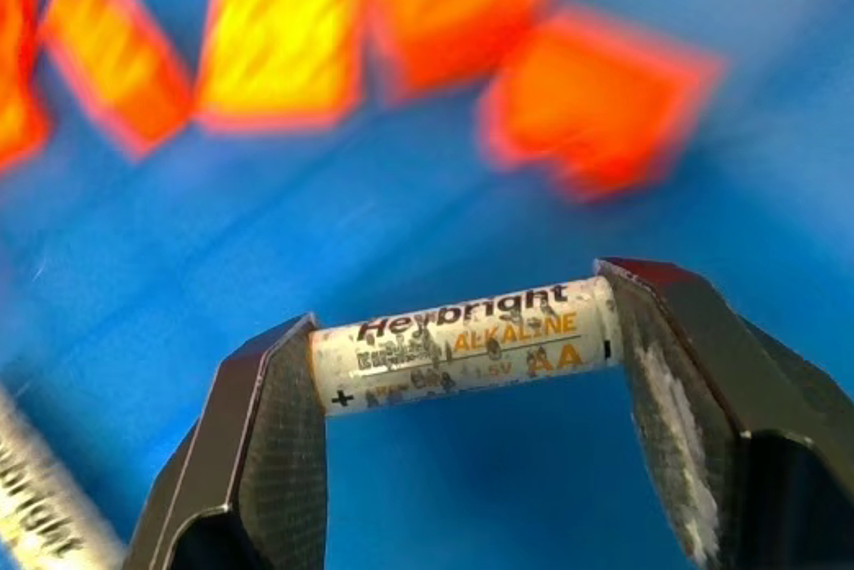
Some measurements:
Query: Can I get the width of the battery in mm? Return JSON.
Result: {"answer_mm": 13}
Query: Give me the longest visible dimension of the battery. Report lengths in mm. Return JSON.
Result: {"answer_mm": 45}
